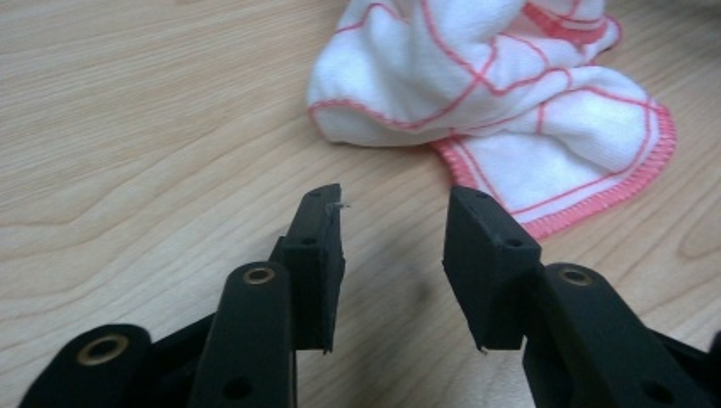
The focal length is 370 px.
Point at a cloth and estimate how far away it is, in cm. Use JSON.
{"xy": [465, 75], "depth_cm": 9.6}
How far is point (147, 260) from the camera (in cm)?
11.6
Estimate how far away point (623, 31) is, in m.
0.188
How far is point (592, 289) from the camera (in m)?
0.063
